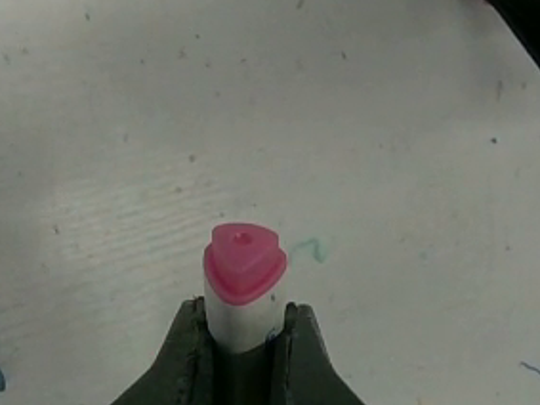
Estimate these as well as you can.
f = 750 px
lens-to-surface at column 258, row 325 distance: 0.114 meters
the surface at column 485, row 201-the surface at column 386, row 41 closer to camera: the surface at column 386, row 41
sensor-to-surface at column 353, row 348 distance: 0.274 meters
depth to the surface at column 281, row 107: 0.238 meters
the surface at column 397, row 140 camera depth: 0.267 meters
